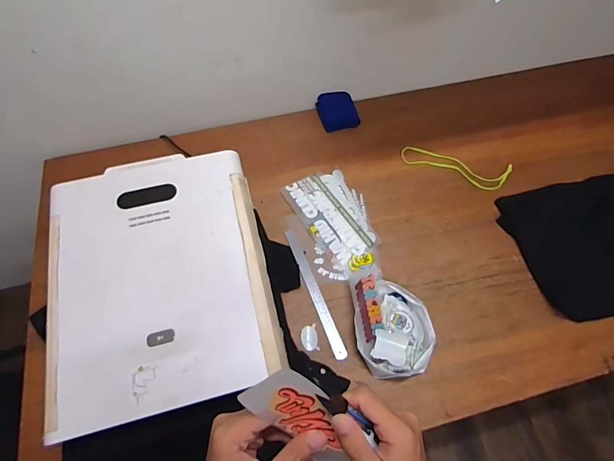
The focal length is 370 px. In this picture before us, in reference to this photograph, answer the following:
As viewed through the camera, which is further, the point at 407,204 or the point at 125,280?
the point at 407,204

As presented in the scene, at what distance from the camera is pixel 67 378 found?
62.3 cm

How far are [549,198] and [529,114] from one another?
0.323 metres

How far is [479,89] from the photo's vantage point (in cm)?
120.2

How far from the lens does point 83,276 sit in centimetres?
69.9

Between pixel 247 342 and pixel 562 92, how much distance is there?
133.2 cm

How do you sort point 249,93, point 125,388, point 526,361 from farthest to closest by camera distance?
1. point 249,93
2. point 526,361
3. point 125,388

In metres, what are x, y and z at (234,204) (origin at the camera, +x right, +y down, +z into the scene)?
(-0.153, -0.055, 0.775)

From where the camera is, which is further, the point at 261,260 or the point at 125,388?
the point at 261,260

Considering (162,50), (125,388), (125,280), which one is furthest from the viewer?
(162,50)

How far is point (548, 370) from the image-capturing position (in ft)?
2.643

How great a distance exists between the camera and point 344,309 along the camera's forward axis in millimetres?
850

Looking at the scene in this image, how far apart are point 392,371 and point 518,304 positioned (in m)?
0.357

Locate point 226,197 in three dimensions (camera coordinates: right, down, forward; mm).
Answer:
(-173, -71, 781)

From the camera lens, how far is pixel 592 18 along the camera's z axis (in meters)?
1.270

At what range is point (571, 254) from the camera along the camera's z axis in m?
0.958

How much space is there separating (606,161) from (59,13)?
1.453 meters

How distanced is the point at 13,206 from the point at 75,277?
4.126 feet

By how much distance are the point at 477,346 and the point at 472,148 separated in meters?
0.577

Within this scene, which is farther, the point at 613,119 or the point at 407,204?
the point at 613,119

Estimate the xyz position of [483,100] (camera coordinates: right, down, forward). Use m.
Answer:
(0.573, -0.422, 1.184)

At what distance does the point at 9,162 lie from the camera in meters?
1.486

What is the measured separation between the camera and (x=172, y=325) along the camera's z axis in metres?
0.659
